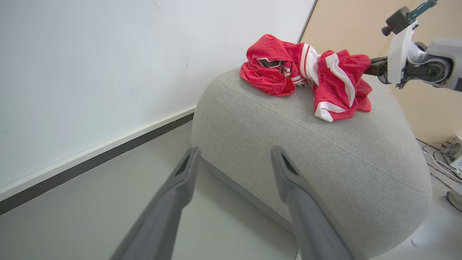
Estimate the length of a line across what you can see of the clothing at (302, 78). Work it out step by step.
True size: about 29.1 cm
Opposite edges: (241, 66), (370, 92)
Apparent size = sqrt((370 - 241)^2 + (92 - 66)^2) = 132 px
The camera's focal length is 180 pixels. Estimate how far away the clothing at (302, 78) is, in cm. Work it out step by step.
Depth = focal length * true size / apparent size = 180 * 29.1 / 132 = 39.7 cm
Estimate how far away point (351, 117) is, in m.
0.37
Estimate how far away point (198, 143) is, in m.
0.51
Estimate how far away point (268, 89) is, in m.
0.38
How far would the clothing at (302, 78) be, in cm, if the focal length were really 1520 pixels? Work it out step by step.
Depth = focal length * true size / apparent size = 1520 * 29.1 / 132 = 335.1 cm
